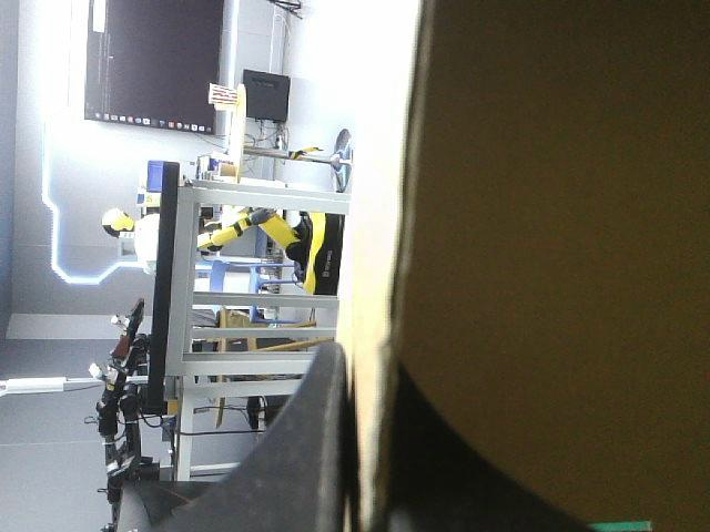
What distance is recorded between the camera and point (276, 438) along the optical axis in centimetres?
8.0

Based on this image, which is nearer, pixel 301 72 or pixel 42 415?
pixel 42 415

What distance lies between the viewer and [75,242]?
515.9 cm

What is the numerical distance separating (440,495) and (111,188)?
5597mm

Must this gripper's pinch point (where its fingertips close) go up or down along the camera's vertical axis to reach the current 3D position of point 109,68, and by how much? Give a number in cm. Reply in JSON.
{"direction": "up", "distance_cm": 157.8}

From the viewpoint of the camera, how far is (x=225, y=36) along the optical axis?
524.5 cm

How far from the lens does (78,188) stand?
508.9cm

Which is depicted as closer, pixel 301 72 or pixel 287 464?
pixel 287 464

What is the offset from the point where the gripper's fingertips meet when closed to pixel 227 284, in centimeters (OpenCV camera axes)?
(-103.1, 35.3, 448.1)

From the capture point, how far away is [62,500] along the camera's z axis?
297.3 cm

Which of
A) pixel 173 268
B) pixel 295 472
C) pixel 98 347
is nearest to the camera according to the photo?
pixel 295 472

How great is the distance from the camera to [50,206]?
501.7 cm

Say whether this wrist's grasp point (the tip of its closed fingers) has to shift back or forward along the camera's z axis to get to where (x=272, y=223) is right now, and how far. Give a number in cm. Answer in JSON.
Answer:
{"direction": "forward", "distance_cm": 331.0}

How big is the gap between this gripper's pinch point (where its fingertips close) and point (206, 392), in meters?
1.830

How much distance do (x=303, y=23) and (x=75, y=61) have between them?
206.4 centimetres

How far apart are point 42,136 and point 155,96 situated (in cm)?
104.2

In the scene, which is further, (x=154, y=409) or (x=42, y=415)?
(x=42, y=415)

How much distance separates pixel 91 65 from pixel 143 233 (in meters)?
3.387

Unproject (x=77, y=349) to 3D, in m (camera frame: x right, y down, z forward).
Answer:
(-2.293, 0.934, 4.640)

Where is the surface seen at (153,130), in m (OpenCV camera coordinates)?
(-1.853, -1.021, 5.186)

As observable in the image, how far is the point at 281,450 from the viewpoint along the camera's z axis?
0.252 ft

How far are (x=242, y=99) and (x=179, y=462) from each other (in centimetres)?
213.3

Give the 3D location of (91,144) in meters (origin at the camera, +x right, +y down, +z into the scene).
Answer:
(-2.371, -0.862, 5.062)

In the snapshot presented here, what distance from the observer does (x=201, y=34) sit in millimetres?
5174

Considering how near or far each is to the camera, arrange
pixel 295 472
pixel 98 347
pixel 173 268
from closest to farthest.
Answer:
pixel 295 472 → pixel 173 268 → pixel 98 347

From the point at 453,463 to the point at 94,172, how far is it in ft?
18.382

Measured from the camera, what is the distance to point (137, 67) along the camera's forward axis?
5.070 meters
